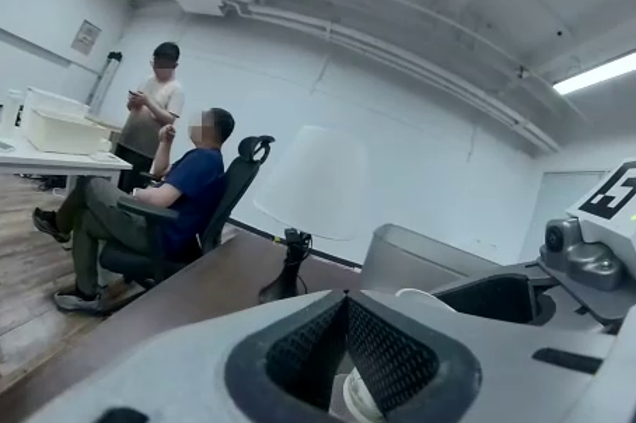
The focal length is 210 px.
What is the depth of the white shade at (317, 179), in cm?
33.8
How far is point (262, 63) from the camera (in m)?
2.646
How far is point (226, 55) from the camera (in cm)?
260.4
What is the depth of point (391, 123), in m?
2.766
